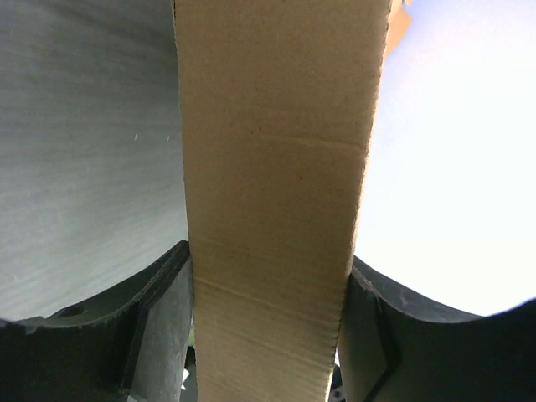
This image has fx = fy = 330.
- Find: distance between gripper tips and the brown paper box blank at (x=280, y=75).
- The gap between the jaw tips and the brown paper box blank at (x=280, y=75) is about 0.085m.
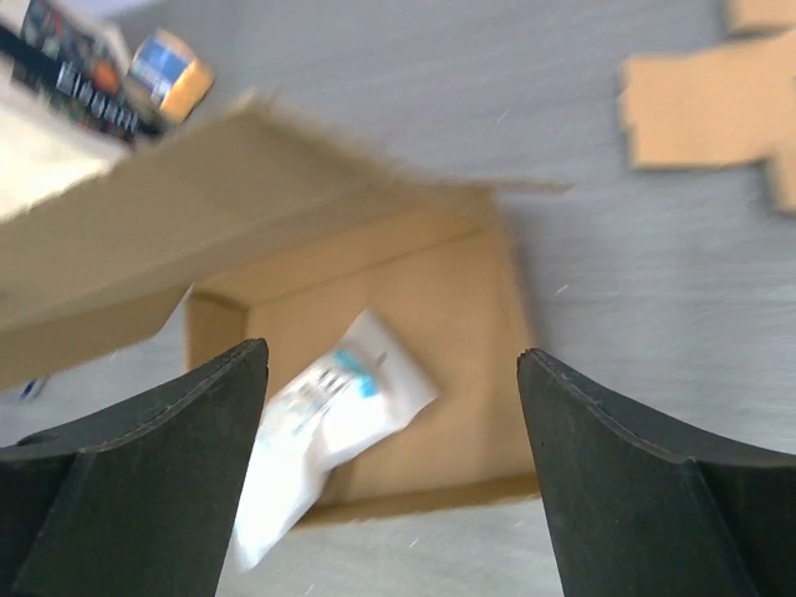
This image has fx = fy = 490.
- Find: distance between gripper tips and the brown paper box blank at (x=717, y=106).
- The gap between the jaw tips and the brown paper box blank at (x=717, y=106) is about 0.308m.
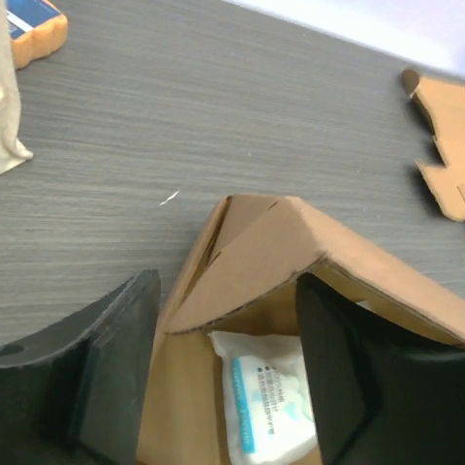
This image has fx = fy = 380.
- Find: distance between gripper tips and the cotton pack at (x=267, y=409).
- The gap between the jaw tips and the cotton pack at (x=267, y=409) is about 0.145m.
